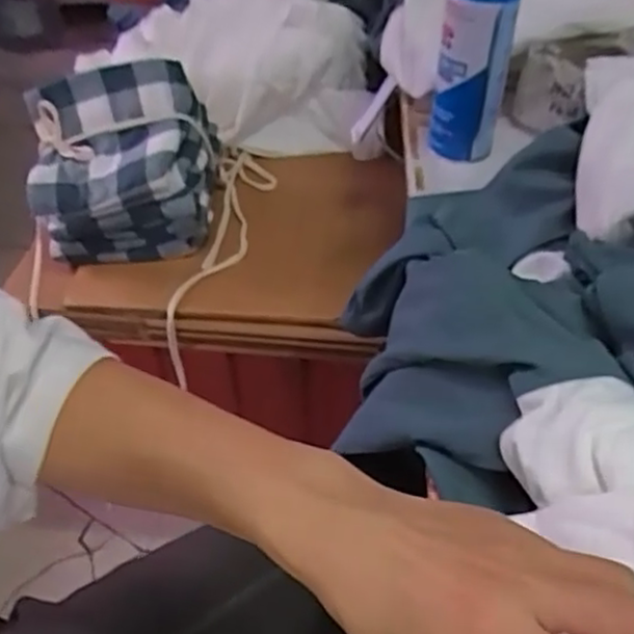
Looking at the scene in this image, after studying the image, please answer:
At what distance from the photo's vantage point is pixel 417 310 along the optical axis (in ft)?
1.756

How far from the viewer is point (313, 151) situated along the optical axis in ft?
3.562

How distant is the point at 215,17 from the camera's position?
1076 mm

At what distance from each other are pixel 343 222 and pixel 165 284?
0.259 metres

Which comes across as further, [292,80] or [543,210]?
[292,80]

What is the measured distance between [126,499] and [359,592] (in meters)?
0.136

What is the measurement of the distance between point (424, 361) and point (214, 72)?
74.7 centimetres

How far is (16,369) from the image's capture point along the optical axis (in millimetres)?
331

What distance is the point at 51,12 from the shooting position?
2.403 m

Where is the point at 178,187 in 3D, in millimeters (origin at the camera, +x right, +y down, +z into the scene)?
(-159, -146, 838)

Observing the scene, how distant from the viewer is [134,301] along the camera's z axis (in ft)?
2.796

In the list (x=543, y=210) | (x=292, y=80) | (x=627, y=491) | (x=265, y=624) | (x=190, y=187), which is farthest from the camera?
(x=292, y=80)

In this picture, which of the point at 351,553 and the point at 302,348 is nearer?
the point at 351,553

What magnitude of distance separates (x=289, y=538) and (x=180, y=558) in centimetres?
25.1

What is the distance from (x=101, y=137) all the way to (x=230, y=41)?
309mm

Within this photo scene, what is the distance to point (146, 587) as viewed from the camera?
47.6 centimetres

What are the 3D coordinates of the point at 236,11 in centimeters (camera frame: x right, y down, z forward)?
(-11.3, -42.7, 105.5)

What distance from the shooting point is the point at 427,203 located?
2.242 ft

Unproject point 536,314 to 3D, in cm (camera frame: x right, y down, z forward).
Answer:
(14.3, -0.1, 46.9)

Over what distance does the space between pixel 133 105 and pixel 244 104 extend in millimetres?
169

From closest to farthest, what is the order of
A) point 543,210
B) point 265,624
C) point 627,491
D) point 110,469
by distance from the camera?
point 110,469
point 627,491
point 265,624
point 543,210

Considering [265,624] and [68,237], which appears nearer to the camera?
[265,624]

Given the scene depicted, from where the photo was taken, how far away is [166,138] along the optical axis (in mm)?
854
